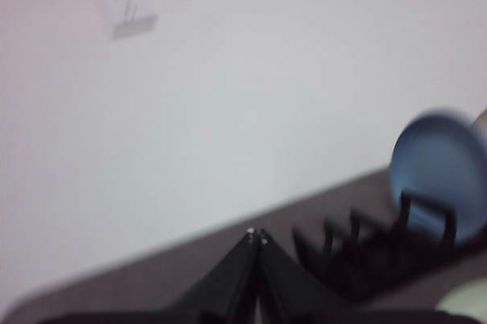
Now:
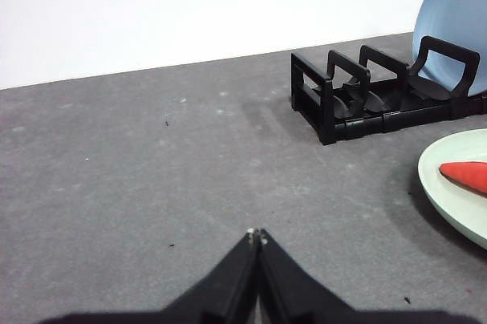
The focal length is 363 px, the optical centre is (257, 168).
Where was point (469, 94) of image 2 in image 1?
[457, 241]
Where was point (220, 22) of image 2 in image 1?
[224, 191]
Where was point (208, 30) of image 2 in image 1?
[214, 199]
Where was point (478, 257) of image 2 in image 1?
out of view
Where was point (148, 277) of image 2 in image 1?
out of view
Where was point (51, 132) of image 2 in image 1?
out of view
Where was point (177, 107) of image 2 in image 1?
hidden
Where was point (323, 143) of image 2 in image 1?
hidden
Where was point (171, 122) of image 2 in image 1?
hidden
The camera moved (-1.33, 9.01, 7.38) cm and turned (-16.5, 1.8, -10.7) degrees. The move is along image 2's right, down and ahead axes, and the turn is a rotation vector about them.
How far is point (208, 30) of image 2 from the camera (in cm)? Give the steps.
Same point in image 1: (214, 199)
Lens distortion: small
With the camera's turn undone = (214, 199) rotated by (16.5, -1.8, 10.7) degrees = (206, 84)
Disparity in y = 84 - 30 = 54 px
Pixels from centre = 84 - 168 = -84 px
Depth = (focal length · move down - pixels from centre · move ahead) / disparity = (363 · 9.01 - (-84) · 7.38) / 54 = (3270.63 - (-619.92)) / 54 = 3890.55 / 54 = 72.0 cm
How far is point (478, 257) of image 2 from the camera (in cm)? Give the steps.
Same point in image 1: out of view, so can't triangulate
Estimated depth ≈ 27.0 cm
